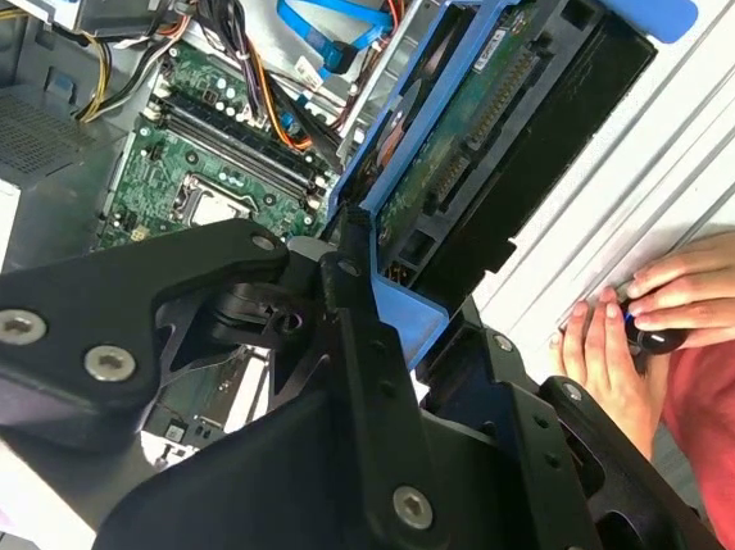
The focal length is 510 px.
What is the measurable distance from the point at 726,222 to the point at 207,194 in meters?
0.484

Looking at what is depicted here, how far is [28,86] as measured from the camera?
0.424 m

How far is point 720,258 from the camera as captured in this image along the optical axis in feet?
1.457

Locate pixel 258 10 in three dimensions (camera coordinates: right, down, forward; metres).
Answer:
(-0.086, -0.209, 0.402)

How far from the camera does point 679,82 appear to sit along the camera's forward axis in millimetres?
423

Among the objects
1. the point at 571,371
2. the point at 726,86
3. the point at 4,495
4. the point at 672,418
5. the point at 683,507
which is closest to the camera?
the point at 4,495

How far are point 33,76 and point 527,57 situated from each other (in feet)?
1.520

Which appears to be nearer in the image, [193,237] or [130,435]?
[130,435]

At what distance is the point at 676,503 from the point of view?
9.6 centimetres

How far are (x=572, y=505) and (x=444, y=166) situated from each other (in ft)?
0.260

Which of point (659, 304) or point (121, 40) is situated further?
point (659, 304)

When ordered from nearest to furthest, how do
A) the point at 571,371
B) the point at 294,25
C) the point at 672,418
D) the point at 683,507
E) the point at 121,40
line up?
the point at 683,507 → the point at 294,25 → the point at 121,40 → the point at 571,371 → the point at 672,418

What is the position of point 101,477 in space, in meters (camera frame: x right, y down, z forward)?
(-0.035, 0.027, 0.066)

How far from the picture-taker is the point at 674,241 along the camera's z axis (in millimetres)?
488

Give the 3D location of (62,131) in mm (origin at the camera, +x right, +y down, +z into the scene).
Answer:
(-238, -112, 393)

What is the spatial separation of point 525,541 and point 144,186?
0.462 m

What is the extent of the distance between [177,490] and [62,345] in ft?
0.083

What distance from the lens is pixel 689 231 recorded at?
0.483 meters

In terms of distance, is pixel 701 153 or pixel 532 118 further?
pixel 701 153

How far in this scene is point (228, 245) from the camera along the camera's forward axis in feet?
0.346

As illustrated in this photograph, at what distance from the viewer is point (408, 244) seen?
130 millimetres

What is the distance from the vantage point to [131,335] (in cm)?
7.5

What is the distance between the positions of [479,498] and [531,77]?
0.283 ft
